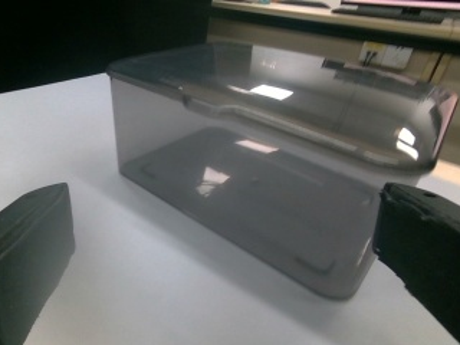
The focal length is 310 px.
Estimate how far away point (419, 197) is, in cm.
7.7
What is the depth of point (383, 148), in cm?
14.6
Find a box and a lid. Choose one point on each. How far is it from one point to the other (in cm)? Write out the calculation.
Box: at (268, 134), depth ≈ 17.3 cm
Lid: at (374, 114), depth ≈ 17.6 cm
Offset across the image ≈ 6.3 cm
Depth offset = 17.6 - 17.3 = 0.3 cm
Straight-line distance = √(offset across the image² + depth offset²) = √(6.3² + 0.3²) = 6.3 cm
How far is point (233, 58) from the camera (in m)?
0.283
